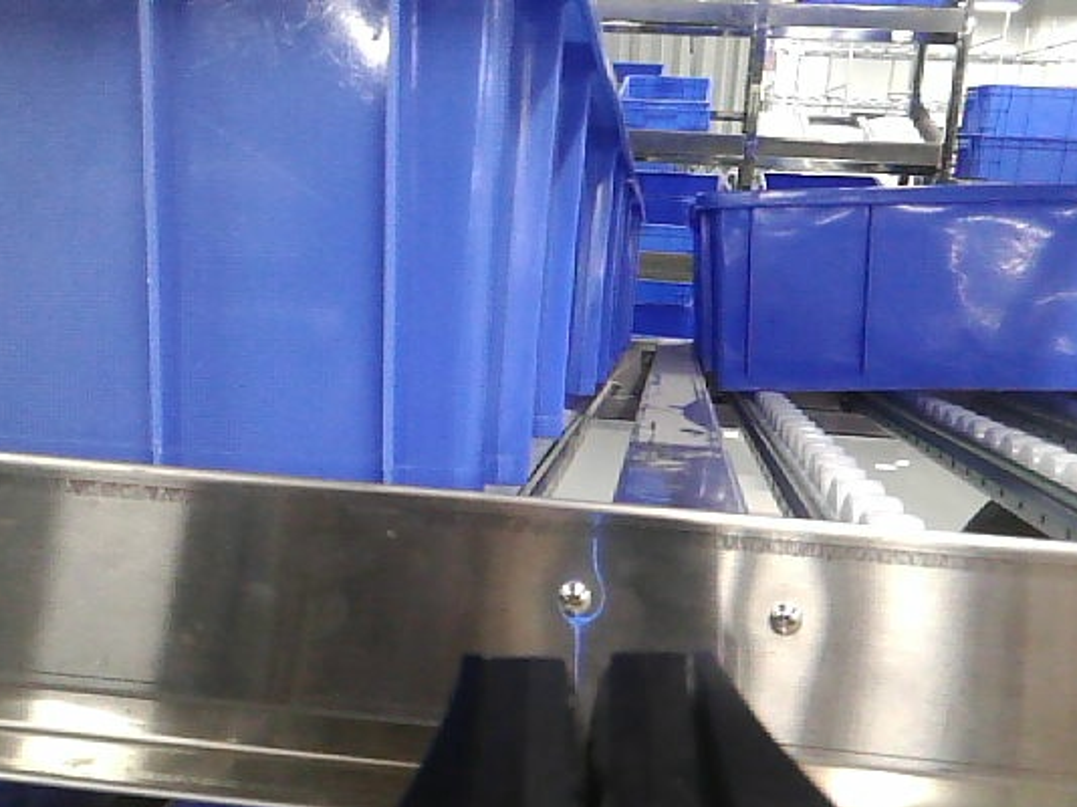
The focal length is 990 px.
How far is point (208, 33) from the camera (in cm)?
25.8
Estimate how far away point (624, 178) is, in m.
0.675
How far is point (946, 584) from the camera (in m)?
0.257
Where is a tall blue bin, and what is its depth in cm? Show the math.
Position in the image: (969, 287)
Endpoints: (961, 188), (961, 388)
Size in pixels = 388 - 188 = 200 px
Real size ~ 16.4 cm
Distance from the camera = focal length * real size / size in pixels = 990 * 16.4 / 200 = 81.2 cm
